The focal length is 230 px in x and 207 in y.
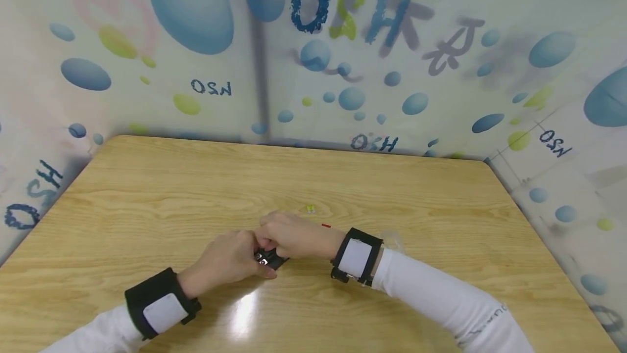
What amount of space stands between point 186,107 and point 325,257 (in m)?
0.456

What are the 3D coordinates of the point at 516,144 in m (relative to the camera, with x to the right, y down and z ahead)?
(0.529, -0.093, 0.620)

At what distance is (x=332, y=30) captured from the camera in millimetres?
421

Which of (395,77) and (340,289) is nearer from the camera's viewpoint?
(340,289)

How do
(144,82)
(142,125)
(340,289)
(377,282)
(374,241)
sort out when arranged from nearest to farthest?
(377,282), (374,241), (340,289), (144,82), (142,125)

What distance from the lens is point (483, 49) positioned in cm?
44.4

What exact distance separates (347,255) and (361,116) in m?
0.383

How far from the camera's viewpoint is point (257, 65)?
1.472 ft

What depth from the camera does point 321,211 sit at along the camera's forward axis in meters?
0.496

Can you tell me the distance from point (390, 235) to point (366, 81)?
362 mm

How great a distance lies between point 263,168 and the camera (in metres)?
0.553

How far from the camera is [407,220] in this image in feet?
1.671

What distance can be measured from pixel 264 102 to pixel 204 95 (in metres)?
0.122

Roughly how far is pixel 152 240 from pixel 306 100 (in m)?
0.430

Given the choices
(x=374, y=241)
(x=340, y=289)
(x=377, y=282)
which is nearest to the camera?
(x=377, y=282)

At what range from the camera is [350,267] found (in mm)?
305

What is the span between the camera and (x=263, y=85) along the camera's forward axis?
1.589 ft

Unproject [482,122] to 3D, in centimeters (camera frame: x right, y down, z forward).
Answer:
(38.3, -13.9, 54.4)

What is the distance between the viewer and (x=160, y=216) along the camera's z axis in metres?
0.441

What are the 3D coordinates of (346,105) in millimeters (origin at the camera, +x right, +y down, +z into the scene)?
(65, -183, 543)

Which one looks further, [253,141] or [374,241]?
[253,141]

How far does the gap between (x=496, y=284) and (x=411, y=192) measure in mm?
250

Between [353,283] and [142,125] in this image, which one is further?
[142,125]
